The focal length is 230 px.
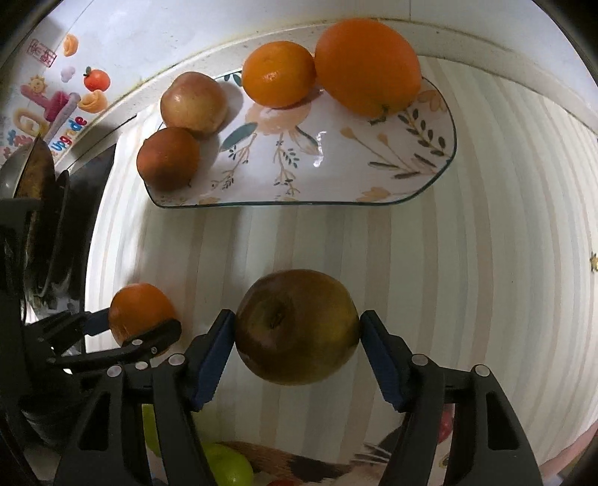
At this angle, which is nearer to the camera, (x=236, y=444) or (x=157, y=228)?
(x=236, y=444)

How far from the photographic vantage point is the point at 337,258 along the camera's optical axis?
0.495 feet

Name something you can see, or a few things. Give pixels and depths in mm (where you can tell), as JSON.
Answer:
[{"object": "dark reddish orange", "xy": [168, 159], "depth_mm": 149}, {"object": "red-yellow apple", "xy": [193, 103], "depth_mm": 145}, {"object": "floral plate", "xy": [329, 165], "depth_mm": 156}, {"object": "brown apple", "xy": [297, 327], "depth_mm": 95}, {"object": "pan", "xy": [26, 176]}]

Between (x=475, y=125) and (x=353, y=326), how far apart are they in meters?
0.207

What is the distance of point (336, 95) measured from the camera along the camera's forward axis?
0.434 ft

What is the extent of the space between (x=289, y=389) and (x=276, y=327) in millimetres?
76

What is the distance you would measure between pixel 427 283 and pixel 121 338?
0.223 m

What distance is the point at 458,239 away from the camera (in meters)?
0.131

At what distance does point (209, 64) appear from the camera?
0.208 metres

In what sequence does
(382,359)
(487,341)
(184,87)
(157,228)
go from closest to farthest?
(382,359)
(487,341)
(184,87)
(157,228)

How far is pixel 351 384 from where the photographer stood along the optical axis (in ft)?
0.437

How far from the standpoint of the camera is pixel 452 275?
0.423ft

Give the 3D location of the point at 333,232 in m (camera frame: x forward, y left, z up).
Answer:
(0.154, -0.024, 0.015)

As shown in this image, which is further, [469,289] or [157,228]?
[157,228]

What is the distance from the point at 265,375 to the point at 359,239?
10.1 centimetres

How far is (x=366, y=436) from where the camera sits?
0.122 meters

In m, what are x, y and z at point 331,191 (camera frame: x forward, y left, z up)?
(0.140, -0.021, 0.039)

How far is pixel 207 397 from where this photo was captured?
7.0 cm
